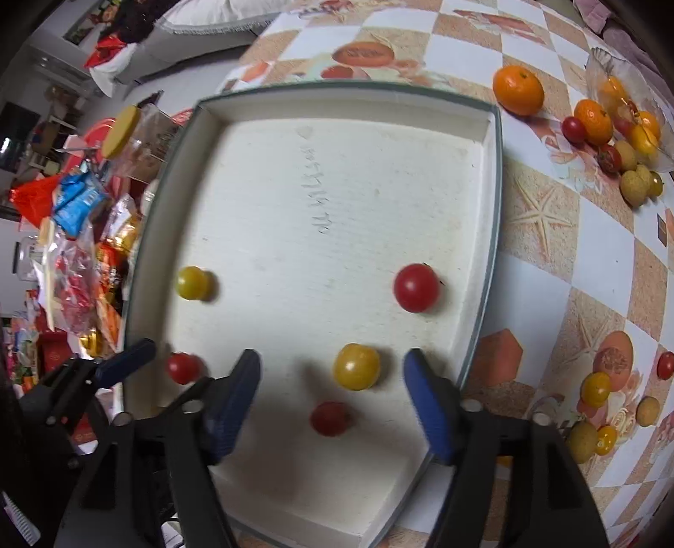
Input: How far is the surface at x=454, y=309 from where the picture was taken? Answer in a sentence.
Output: The surface at x=454, y=309 sits 12.5 centimetres from the camera.
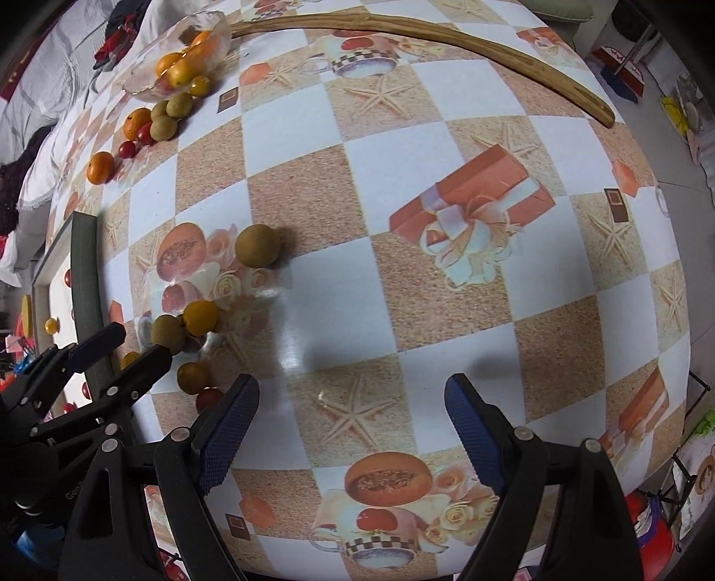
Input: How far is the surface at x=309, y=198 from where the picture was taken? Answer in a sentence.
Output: The surface at x=309, y=198 sits 15.0 centimetres from the camera.
